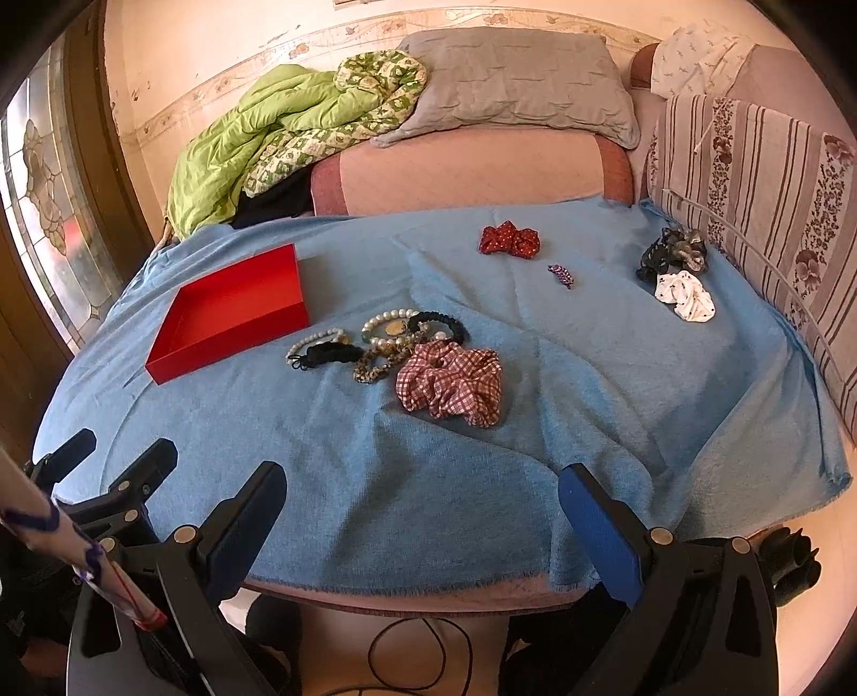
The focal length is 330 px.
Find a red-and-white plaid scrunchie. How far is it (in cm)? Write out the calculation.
Location: (444, 378)
Edge pixels: (399, 370), (501, 391)
Apparent size = sqrt((501 - 399)^2 + (391 - 370)^2) = 104 px
Actual size ≈ 8.1 cm
Distance from the camera = focal length * actual size / apparent size = 330 * 8.1 / 104 = 25.7 cm
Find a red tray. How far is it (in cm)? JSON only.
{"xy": [248, 303], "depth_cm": 44.6}
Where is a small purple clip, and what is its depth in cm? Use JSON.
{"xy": [563, 276], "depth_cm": 38.4}
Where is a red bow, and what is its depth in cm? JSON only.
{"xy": [519, 242], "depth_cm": 43.2}
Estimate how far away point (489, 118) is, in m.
0.576
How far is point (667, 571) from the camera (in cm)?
4.8
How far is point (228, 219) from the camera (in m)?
0.722
